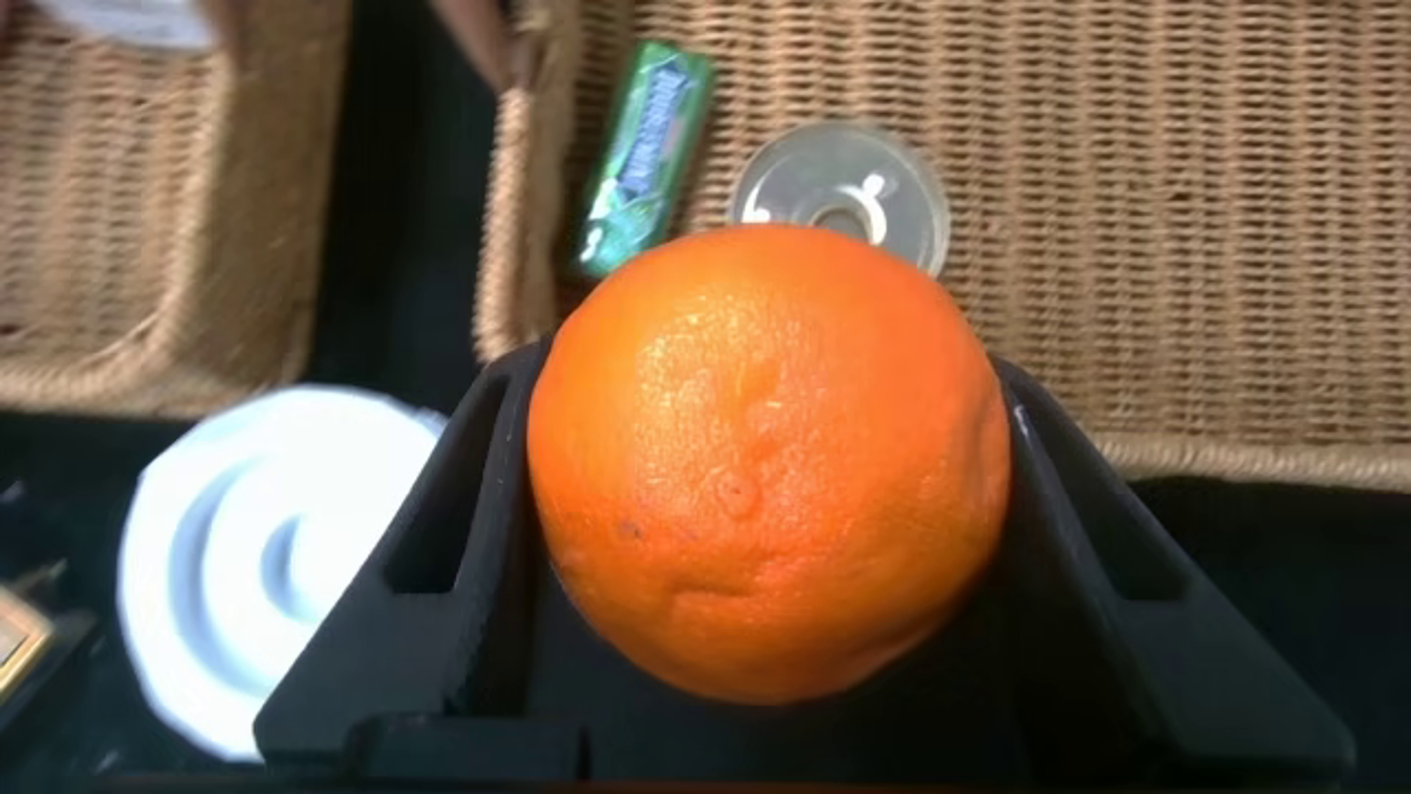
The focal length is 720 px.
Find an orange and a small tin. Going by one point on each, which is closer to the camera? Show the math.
Orange: pixel (772, 428), depth ≈ 8.2 cm
Small tin: pixel (834, 177), depth ≈ 21.4 cm
Compare the depths: 8.2 < 21.4
Closer to the camera: orange
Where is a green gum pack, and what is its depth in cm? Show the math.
Location: (658, 113)
Edge pixels: (604, 154), (681, 180)
Size in the image = √((681 − 604)² + (180 − 154)²) = 81 px
Physical size ≈ 2.7 cm
Distance = focal length × physical size / size in the image = 720 × 2.7 / 81 = 24.0 cm
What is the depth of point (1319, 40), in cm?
27.4
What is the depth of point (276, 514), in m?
0.207
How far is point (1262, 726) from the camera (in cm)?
6.8
